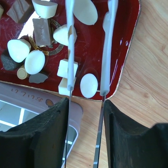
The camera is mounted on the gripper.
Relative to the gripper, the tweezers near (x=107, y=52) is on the right.
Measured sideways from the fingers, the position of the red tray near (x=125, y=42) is 5.3 centimeters right.
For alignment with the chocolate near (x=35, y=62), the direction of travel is left.
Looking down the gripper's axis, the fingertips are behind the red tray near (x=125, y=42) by 10.1 centimeters.
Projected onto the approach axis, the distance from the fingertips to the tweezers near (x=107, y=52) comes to 4.0 centimeters.
